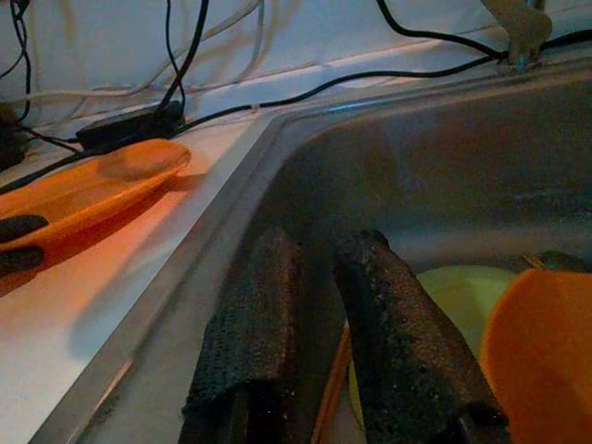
closest to cam between pixel (18, 319) and the plate @ (88, 190)? Answer: pixel (18, 319)
Distance of pixel (571, 73) relative to the plate @ (88, 190) (centimeters)? Answer: 45.3 centimeters
Could you estimate how far pixel (289, 245) is from the camera (centimeters)? Answer: 8.6 centimeters
Tell me the distance from the viewpoint to pixel (189, 188). I need it in centimeters. Answer: 29.9 centimeters
